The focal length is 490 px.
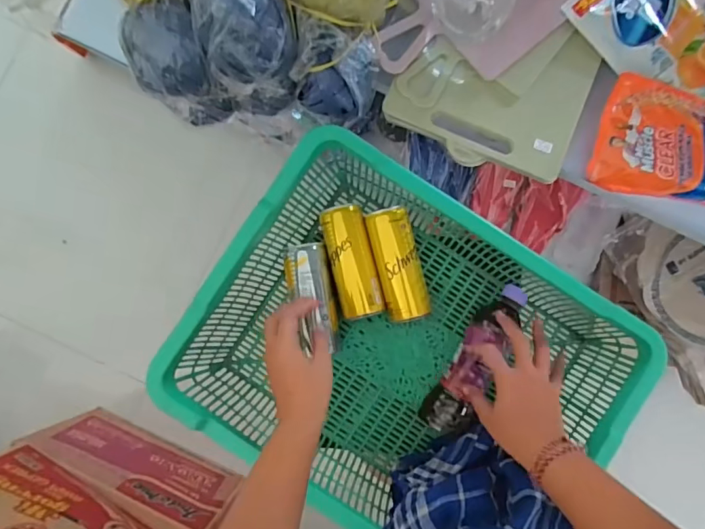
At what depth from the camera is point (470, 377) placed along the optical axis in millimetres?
548

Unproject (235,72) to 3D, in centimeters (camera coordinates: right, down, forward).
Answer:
(-11.5, -19.1, 50.0)

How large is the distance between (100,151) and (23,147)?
0.521ft

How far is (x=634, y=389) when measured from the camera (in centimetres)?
47.3

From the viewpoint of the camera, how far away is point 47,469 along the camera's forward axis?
82.6cm

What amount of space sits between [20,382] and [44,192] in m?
0.504

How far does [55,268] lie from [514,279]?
1.252 metres

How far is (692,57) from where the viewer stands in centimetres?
52.5

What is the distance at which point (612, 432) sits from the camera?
470 mm

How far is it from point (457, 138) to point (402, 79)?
93mm

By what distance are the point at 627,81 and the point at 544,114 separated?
0.340 feet

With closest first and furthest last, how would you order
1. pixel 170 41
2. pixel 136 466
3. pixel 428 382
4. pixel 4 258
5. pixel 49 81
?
pixel 170 41 → pixel 428 382 → pixel 136 466 → pixel 49 81 → pixel 4 258

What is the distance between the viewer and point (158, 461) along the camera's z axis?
0.986 meters

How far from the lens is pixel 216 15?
453 millimetres

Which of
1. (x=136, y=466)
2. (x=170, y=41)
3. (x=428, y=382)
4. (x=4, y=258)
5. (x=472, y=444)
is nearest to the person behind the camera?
(x=170, y=41)

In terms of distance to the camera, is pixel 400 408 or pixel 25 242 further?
pixel 25 242

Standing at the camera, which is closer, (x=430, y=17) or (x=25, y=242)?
(x=430, y=17)

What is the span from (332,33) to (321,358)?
0.317 m

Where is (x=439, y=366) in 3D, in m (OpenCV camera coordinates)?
(0.109, 0.127, 0.599)

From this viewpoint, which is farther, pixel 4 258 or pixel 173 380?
pixel 4 258

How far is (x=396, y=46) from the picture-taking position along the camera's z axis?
56.6cm

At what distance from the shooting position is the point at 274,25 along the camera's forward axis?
46.3cm

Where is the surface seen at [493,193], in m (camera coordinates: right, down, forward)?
(0.263, -0.132, 0.884)
